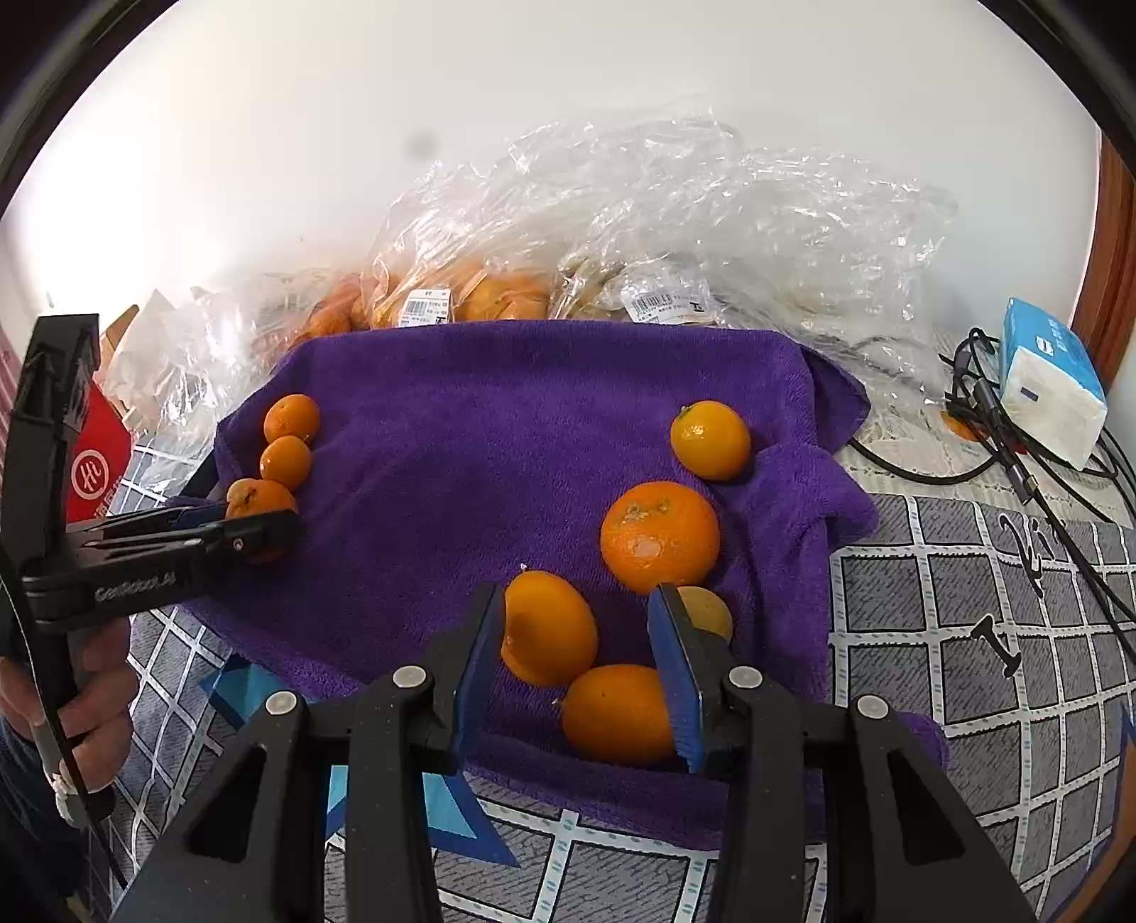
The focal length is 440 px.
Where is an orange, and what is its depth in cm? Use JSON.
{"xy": [660, 533], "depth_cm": 13.7}
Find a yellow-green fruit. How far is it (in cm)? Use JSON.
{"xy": [708, 613], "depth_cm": 12.5}
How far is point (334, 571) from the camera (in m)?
0.177
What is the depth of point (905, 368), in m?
0.213
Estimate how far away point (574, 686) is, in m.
0.115
